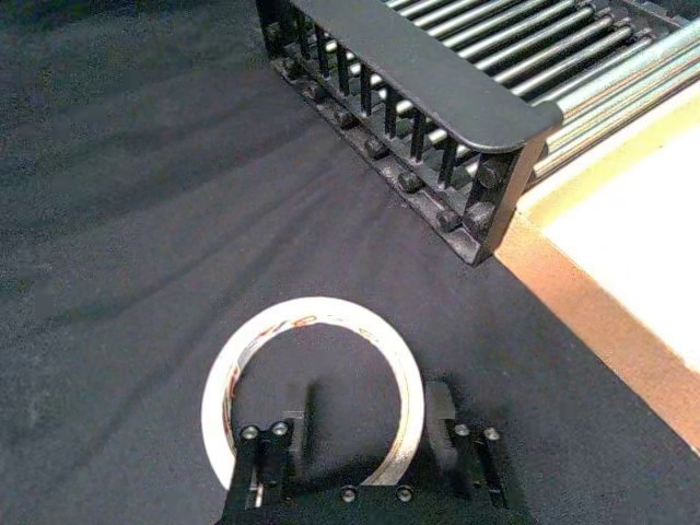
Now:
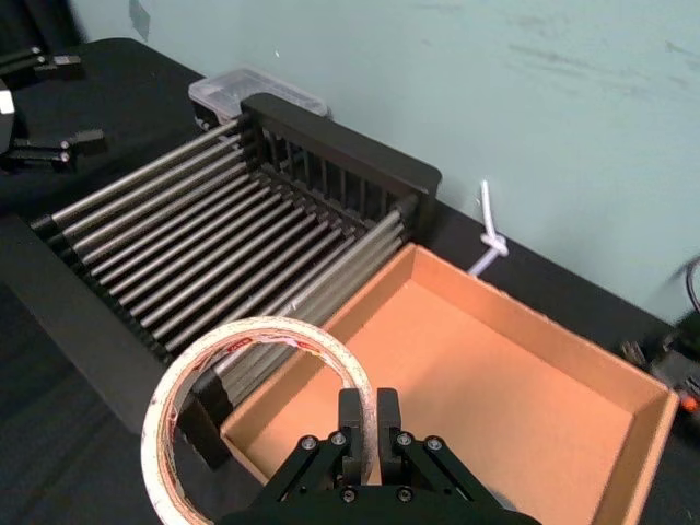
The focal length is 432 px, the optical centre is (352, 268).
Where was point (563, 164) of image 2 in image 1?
out of view
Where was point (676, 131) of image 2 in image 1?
out of view
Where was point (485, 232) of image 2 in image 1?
out of view
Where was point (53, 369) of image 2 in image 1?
[274, 132]
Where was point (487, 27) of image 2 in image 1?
out of view
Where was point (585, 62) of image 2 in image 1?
out of view
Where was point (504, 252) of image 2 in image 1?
out of view
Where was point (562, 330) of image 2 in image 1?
out of view
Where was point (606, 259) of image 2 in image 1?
out of view
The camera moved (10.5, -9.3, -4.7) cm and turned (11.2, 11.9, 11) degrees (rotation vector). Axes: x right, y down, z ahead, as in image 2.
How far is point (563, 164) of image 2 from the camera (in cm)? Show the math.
Same point in image 1: out of view, so can't triangulate
Depth ≈ 34.1 cm
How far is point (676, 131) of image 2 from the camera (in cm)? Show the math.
Same point in image 1: out of view, so can't triangulate
Depth ≈ 27.7 cm
